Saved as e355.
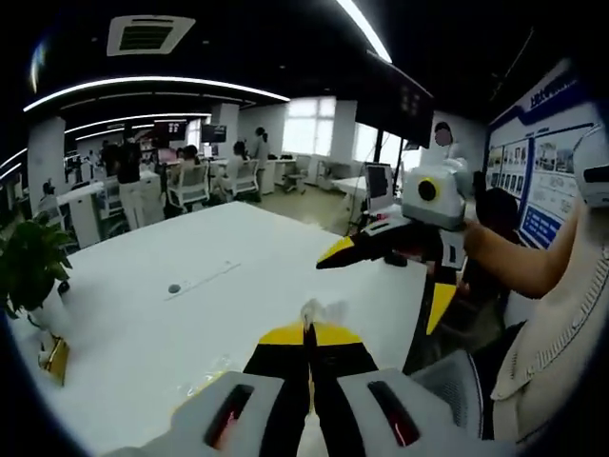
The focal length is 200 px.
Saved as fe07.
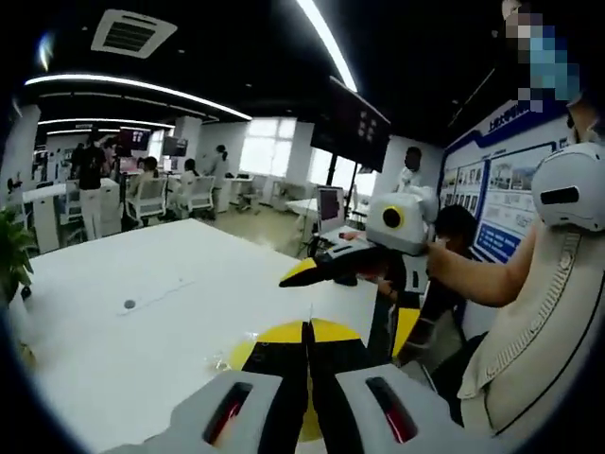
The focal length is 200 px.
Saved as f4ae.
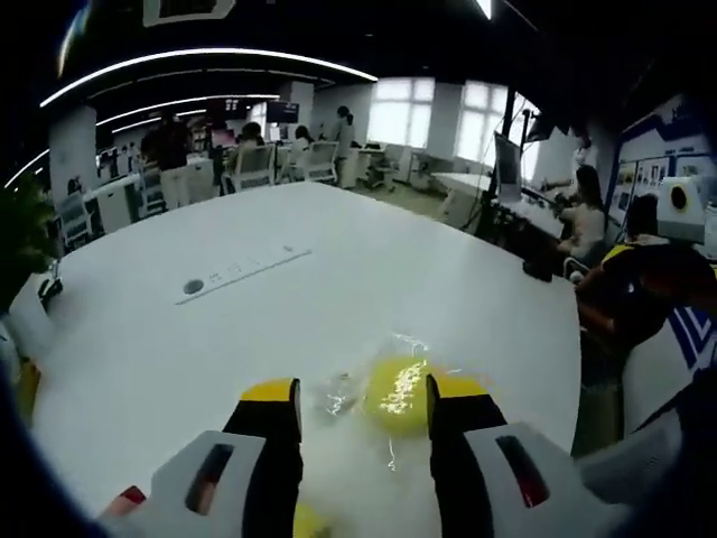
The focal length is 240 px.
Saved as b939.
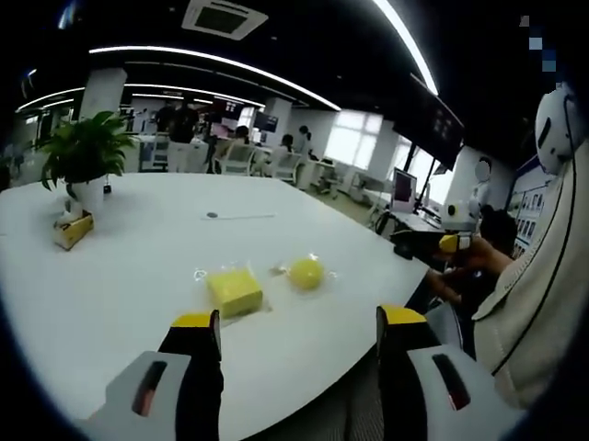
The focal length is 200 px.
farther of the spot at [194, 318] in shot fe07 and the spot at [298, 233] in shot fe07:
spot at [298, 233] in shot fe07
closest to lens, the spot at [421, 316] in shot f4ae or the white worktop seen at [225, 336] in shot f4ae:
white worktop seen at [225, 336] in shot f4ae
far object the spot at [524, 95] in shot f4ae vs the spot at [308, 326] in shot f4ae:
spot at [524, 95] in shot f4ae
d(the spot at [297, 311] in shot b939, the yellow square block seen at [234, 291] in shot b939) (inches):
5.2
